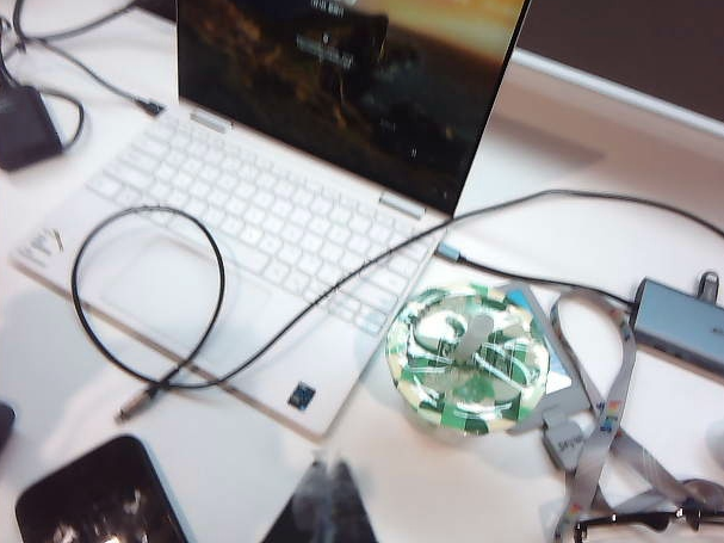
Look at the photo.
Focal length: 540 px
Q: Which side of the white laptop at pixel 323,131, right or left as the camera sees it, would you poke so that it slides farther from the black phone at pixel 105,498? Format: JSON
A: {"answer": "left"}
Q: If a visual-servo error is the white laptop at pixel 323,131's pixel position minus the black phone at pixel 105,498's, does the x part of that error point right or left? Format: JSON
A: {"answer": "right"}
